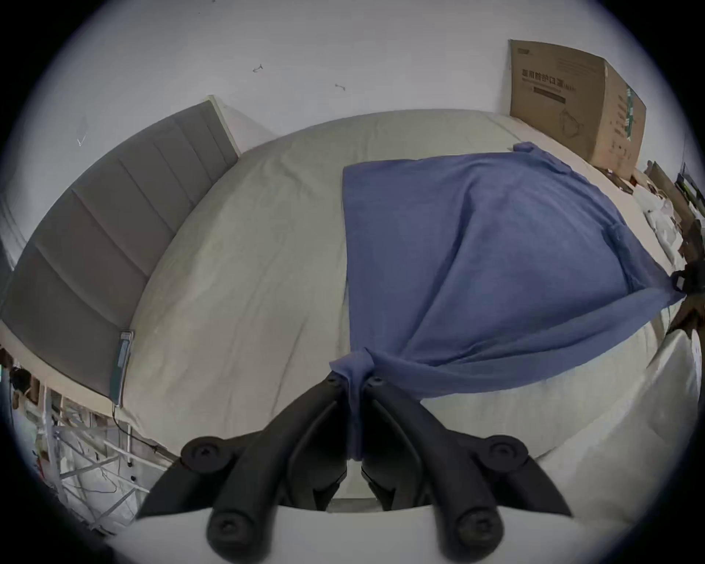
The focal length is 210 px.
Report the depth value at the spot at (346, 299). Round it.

Roughly 22 cm

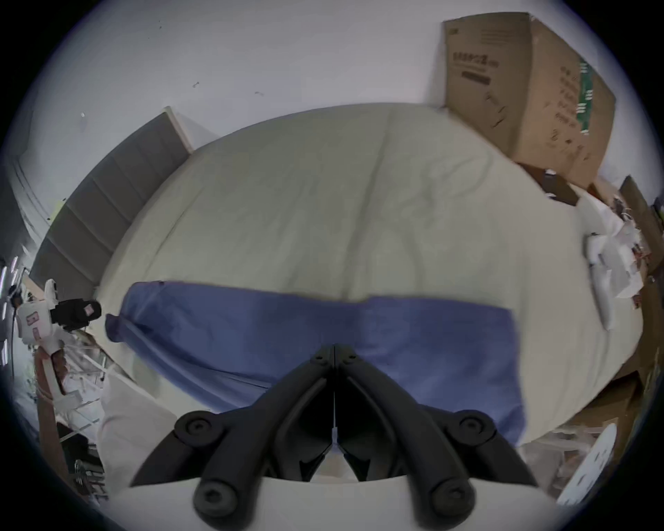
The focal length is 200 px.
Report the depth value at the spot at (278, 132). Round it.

Roughly 63 cm

